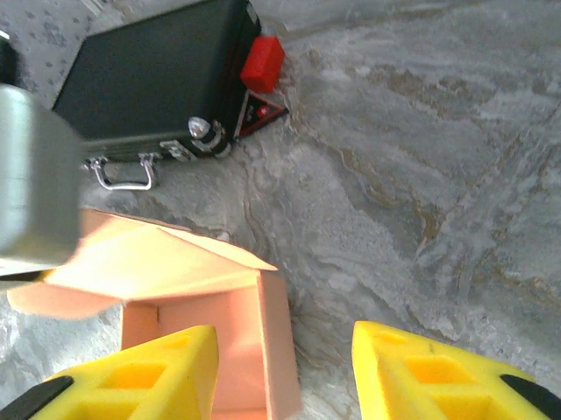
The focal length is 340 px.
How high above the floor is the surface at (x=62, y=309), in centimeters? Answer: It's 11.1 cm up.
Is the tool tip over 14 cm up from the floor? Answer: Yes.
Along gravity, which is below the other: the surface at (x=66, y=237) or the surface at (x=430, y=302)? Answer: It's the surface at (x=430, y=302).
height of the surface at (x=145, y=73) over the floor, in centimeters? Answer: Its height is 6.6 cm.
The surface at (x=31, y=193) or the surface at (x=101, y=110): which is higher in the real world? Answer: It's the surface at (x=31, y=193).
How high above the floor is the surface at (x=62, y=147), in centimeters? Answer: It's 24.2 cm up.
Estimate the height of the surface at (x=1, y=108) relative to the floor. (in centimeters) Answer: It's 25.8 cm up.
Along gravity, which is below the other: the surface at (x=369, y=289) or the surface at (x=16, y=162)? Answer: It's the surface at (x=369, y=289).
